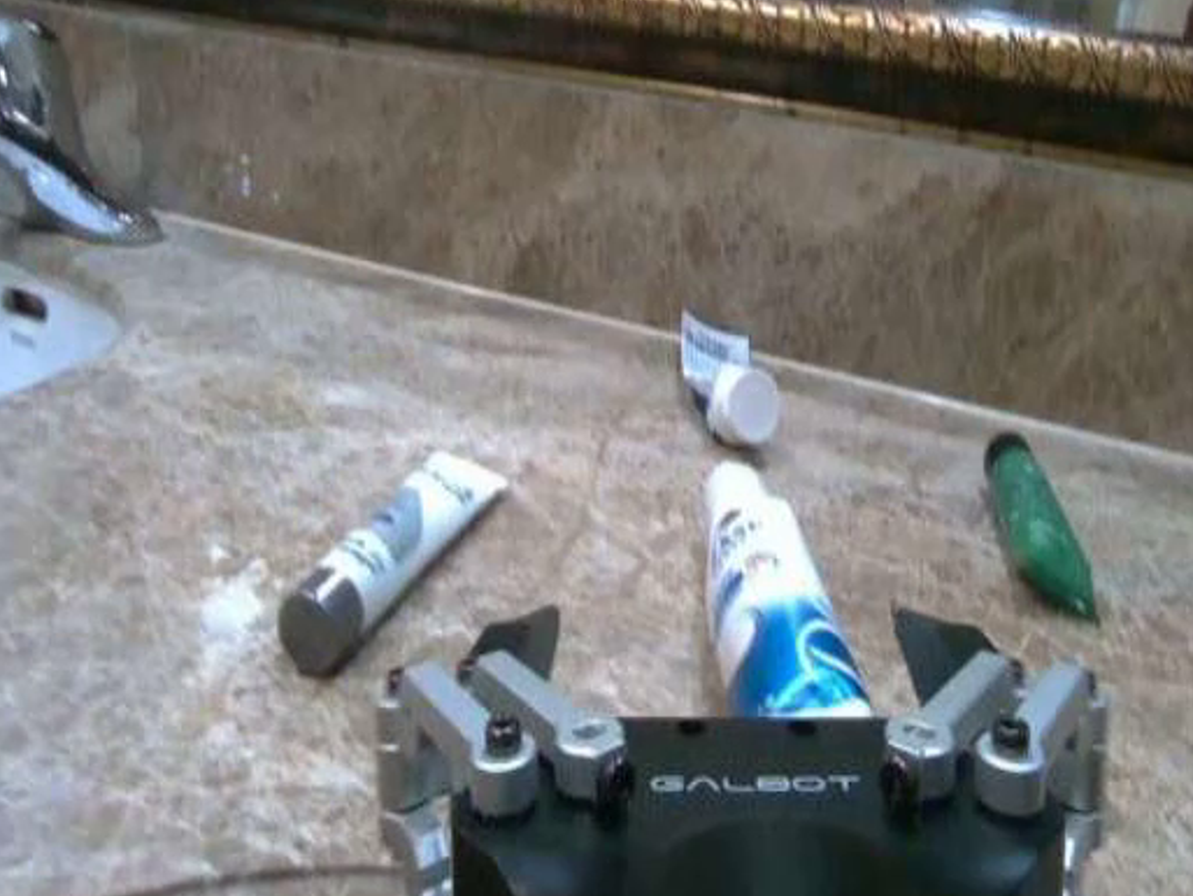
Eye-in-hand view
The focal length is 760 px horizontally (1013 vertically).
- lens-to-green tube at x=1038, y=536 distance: 32.0 cm
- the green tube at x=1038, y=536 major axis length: 9.5 cm
